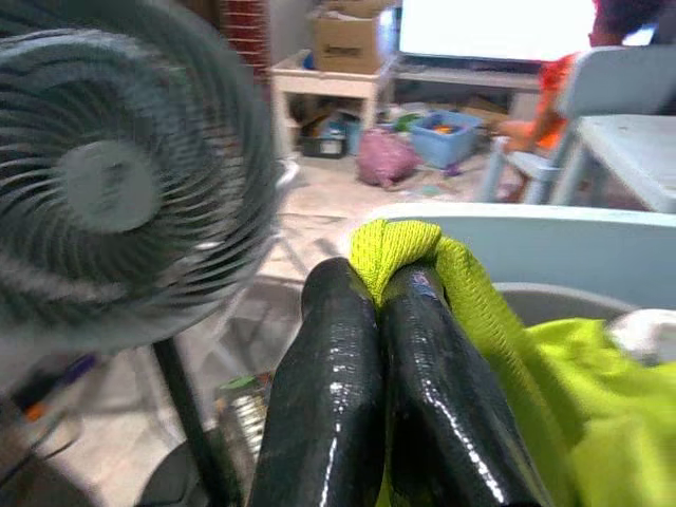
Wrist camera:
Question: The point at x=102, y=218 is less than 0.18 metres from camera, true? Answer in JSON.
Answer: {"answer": false}

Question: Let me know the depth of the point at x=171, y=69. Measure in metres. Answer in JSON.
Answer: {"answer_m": 0.314}

